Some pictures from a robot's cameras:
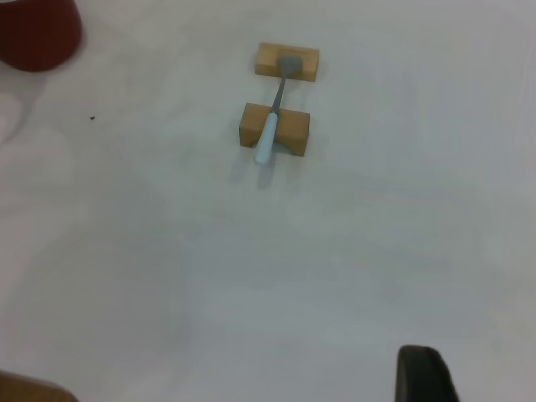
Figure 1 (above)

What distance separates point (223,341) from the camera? 47.3 centimeters.
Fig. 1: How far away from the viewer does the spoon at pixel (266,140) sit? 53.1 centimeters.
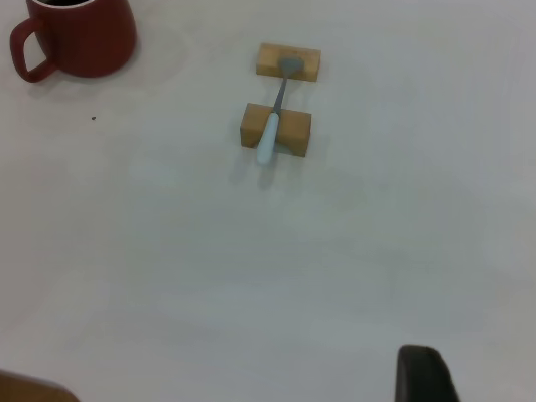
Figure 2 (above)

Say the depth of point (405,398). 10.4 centimeters.
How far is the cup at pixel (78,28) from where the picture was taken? 55.6 centimeters.
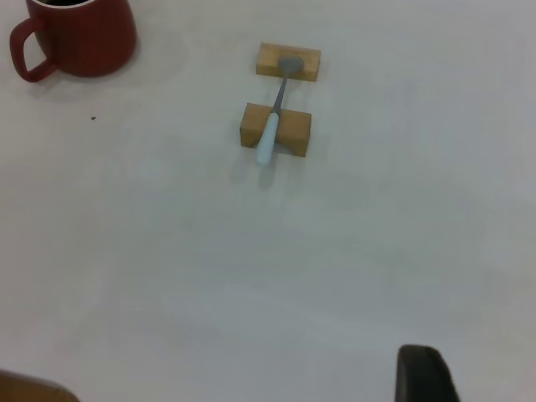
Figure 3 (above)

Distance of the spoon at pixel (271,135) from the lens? 53.6 centimeters.
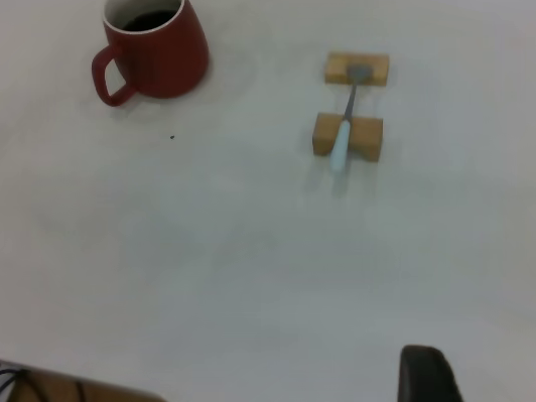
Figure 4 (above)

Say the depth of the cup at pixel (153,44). 56.9 centimeters.
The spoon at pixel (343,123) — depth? 54.7 centimeters.
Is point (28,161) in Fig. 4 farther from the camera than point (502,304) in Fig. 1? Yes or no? Yes.
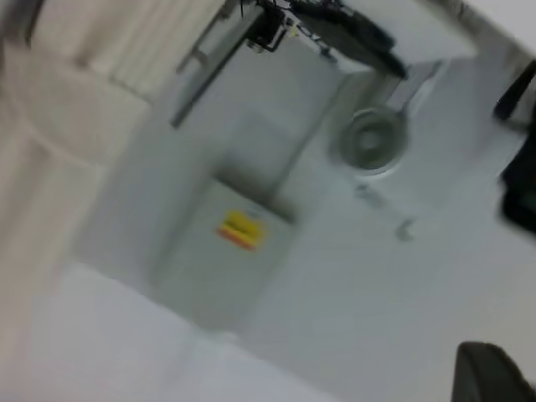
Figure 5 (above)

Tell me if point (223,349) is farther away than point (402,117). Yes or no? Yes.
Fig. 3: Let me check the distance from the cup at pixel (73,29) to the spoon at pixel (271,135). 20.0 centimeters.
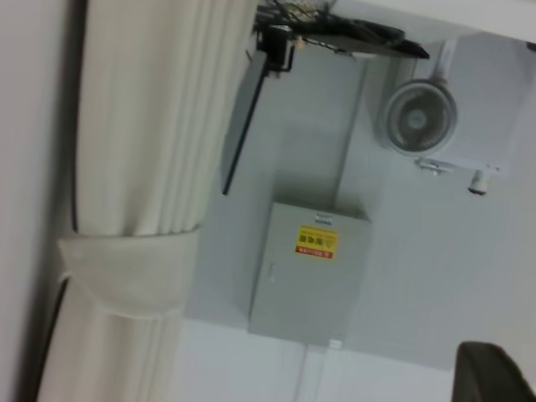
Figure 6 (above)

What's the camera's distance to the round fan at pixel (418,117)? 255.5 centimeters.
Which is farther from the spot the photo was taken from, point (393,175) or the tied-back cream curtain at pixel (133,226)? Point (393,175).
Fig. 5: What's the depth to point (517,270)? 319.0 centimeters.
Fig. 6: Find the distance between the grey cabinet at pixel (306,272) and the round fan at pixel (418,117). 105.2 centimeters.
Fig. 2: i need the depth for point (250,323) 48.0 centimeters.
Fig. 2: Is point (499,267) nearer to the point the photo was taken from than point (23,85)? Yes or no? Yes.
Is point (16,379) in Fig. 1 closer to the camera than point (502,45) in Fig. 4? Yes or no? Yes.
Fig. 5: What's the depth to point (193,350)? 327.3 centimeters.
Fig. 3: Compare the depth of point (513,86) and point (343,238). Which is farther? Point (513,86).
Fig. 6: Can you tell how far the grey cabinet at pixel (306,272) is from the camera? 319.0 centimeters.
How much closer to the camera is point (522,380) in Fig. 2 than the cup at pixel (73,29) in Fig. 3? 9.7 centimeters.
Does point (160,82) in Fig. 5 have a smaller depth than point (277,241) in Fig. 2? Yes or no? No.
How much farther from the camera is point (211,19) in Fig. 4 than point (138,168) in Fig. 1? 12.4 centimeters.
